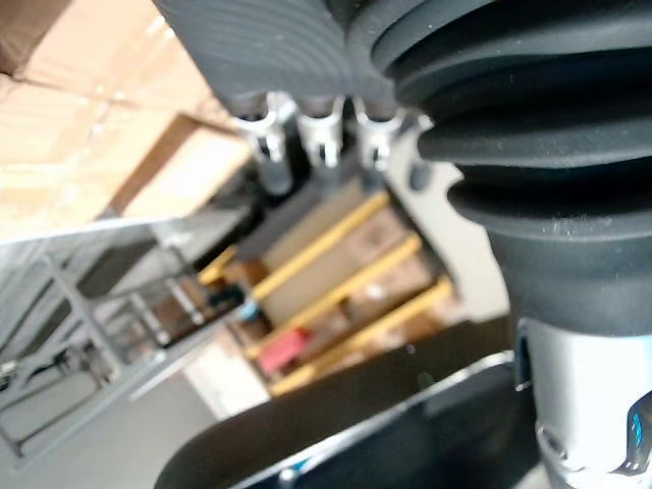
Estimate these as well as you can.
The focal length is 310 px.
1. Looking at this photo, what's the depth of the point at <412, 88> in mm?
70 millimeters
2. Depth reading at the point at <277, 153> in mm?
151 millimeters
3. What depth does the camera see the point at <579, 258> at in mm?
65 millimeters
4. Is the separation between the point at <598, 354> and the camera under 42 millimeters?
No
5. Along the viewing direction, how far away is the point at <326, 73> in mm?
89 millimeters
